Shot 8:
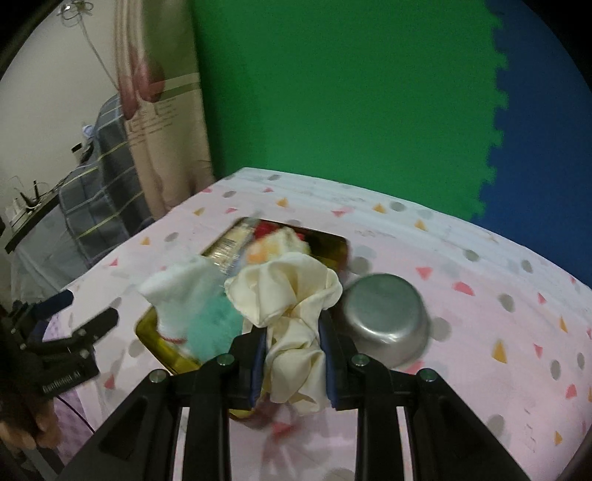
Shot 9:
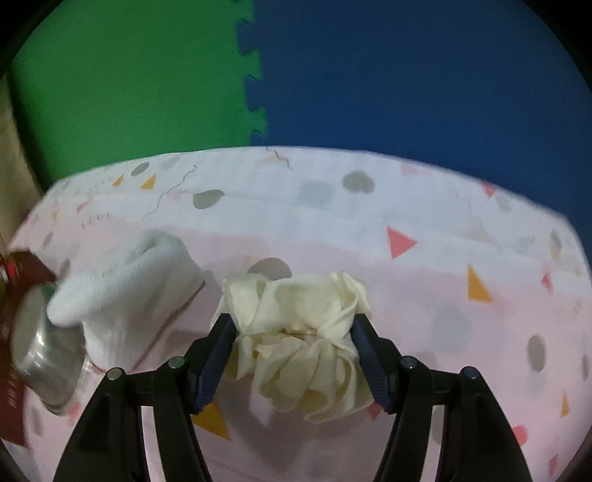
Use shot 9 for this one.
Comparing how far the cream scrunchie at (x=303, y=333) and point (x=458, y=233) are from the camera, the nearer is the cream scrunchie at (x=303, y=333).
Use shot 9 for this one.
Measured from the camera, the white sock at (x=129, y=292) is 0.076 m away.
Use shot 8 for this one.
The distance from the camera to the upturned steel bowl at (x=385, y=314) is 0.202 m.
